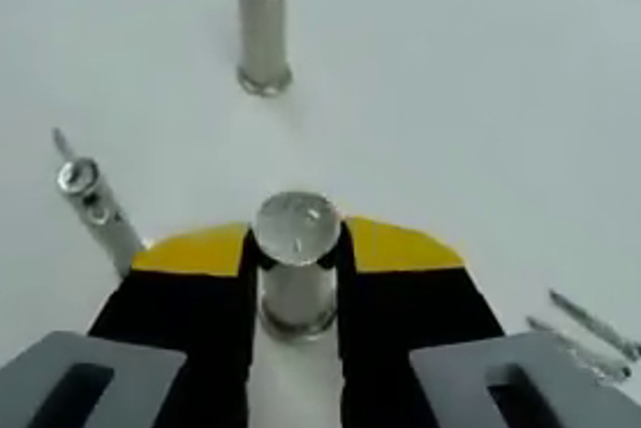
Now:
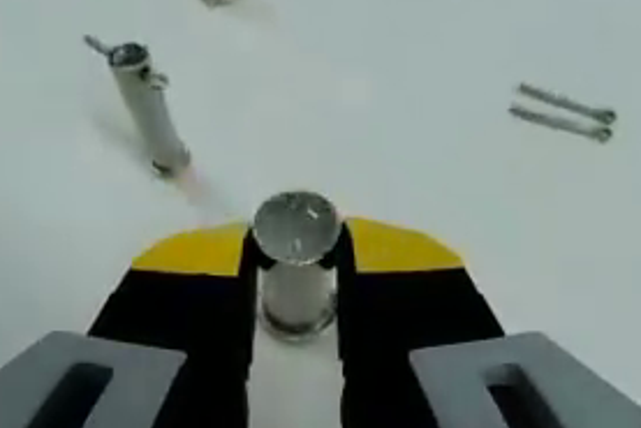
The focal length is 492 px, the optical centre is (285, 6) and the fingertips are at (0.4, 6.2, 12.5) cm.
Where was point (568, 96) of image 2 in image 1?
[600, 314]
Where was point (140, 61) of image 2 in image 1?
[89, 185]
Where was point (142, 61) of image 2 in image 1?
[91, 186]
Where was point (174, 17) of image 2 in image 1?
[204, 94]
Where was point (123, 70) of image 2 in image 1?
[72, 194]
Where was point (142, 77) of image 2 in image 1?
[87, 206]
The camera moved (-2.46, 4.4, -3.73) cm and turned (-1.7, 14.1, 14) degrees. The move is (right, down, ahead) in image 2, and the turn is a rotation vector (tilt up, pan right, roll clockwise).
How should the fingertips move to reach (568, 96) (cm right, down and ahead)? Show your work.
Same point in image 1: (600, 314)
Lens distortion: too large to triangulate
Depth ≈ 20.4 cm
Right of the camera ≈ 13.5 cm
Down from the camera ≈ 4.3 cm
From the fingertips = (right, down, depth) - fingertips = (13.5, 4.3, 20.4) - (0.4, 6.2, 12.5) = (13.1, -1.9, 7.9) cm
Is that point where the fingertips would close? no
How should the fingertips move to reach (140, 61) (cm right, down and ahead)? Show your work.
Same point in image 1: (89, 185)
Lens distortion: too large to triangulate
Depth ≈ 14.5 cm
Right of the camera = (x - centre x) · depth / focal length = (140 - 285) · 14.5 / 492 = -4.3 cm
Down from the camera = (y - centre y) · depth / focal length = (61 - 6) · 14.5 / 492 = 1.6 cm
From the fingertips = (right, down, depth) - fingertips = (-4.3, 1.6, 14.5) - (0.4, 6.2, 12.5) = (-4.7, -4.6, 2.0) cm
Is that point where the fingertips would close? no
